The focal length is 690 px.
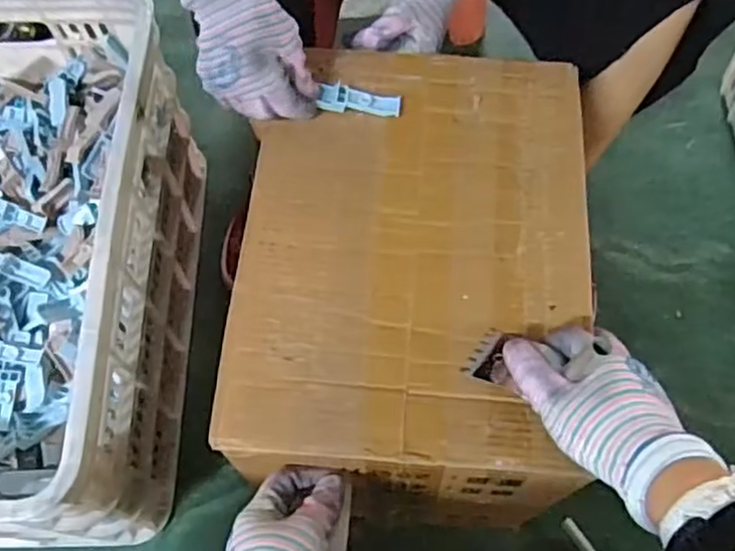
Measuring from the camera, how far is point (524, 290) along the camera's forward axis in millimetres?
575

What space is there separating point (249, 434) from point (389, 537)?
343mm

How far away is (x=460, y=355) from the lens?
54.1 centimetres

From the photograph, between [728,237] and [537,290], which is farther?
[728,237]

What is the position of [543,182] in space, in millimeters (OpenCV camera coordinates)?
(157, -83, 622)

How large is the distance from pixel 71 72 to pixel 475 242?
0.553m

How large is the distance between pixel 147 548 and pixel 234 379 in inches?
15.25

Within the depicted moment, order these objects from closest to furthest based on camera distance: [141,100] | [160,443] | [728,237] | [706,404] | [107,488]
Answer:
[107,488] < [141,100] < [160,443] < [706,404] < [728,237]

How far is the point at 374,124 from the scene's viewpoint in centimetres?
63.8

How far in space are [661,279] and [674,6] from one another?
405mm

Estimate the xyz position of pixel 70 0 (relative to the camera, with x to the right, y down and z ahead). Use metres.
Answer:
(-0.326, -0.302, 0.763)

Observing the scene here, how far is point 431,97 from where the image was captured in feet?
2.129

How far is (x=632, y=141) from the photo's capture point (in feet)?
3.575

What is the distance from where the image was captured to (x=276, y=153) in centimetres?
62.3

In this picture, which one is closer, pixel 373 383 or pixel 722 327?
pixel 373 383

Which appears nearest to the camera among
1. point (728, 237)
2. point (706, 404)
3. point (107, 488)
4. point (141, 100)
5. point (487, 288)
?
point (487, 288)

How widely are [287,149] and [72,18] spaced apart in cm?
34.8

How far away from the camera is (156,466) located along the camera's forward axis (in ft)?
2.640

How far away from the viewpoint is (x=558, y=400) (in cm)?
46.3

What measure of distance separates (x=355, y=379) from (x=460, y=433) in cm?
8.9

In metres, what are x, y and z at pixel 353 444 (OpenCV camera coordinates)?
(-0.010, 0.125, 0.511)

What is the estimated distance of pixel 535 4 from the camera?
2.655 feet

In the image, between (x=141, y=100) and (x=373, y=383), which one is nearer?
(x=373, y=383)
